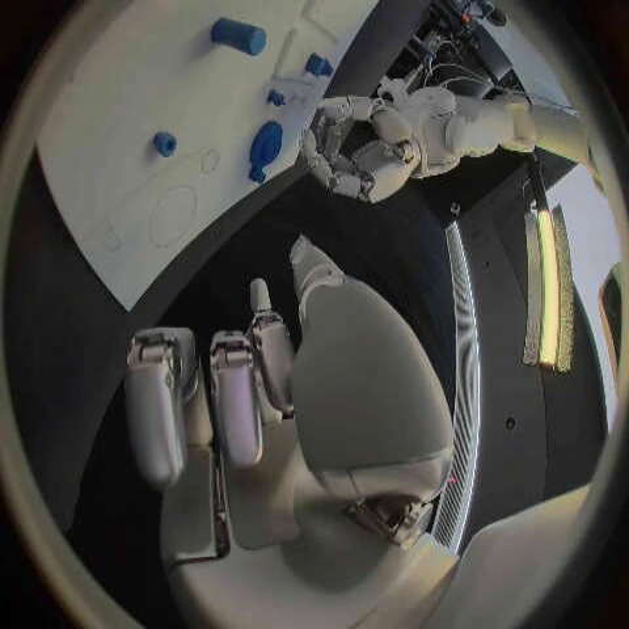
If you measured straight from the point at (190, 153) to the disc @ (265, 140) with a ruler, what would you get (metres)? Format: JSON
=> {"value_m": 0.112}
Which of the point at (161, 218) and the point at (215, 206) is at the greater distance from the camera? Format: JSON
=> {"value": "point at (215, 206)"}
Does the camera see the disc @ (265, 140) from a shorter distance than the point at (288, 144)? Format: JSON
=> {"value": true}
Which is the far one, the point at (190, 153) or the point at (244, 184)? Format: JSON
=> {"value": "point at (244, 184)"}
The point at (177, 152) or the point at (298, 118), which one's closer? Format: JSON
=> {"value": "point at (177, 152)"}
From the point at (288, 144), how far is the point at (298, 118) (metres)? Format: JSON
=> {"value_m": 0.049}
